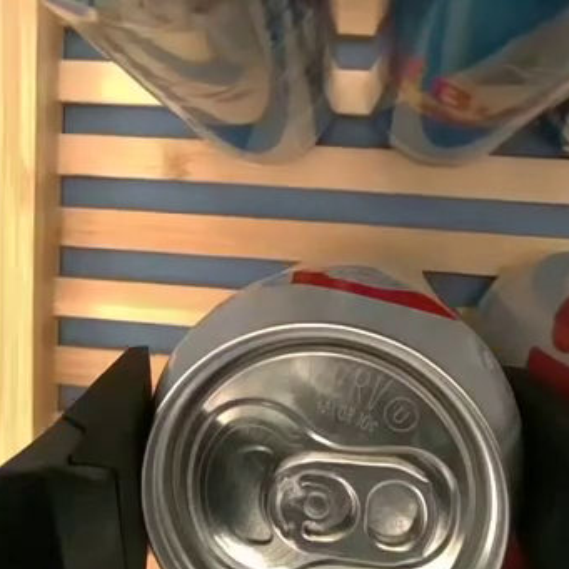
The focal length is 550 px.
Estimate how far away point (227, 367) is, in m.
0.080
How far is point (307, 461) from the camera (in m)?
0.080
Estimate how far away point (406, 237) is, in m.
0.193
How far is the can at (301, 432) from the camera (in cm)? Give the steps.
True size ~ 5.5 cm
Opposite edges: (153, 431), (518, 435)
Apparent size = sqrt((518 - 153)**2 + (435 - 431)**2) = 365 px
Distance = focal length * true size / apparent size = 550 * 5.5 / 365 = 8.3 cm
